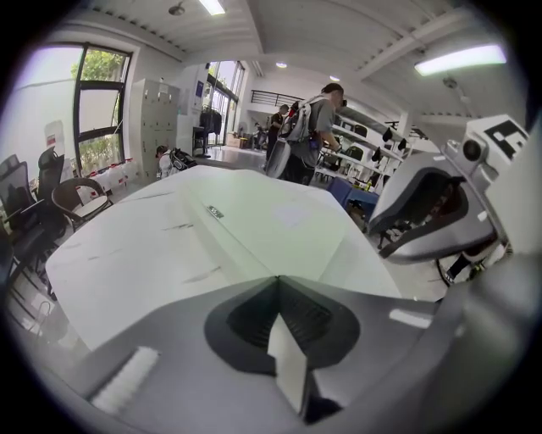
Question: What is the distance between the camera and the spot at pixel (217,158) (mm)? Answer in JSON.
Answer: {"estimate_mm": 3077}

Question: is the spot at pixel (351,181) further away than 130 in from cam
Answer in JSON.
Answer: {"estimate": false}

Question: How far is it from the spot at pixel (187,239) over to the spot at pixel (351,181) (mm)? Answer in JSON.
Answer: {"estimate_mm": 2130}

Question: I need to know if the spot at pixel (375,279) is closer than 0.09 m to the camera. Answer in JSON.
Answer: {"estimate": false}

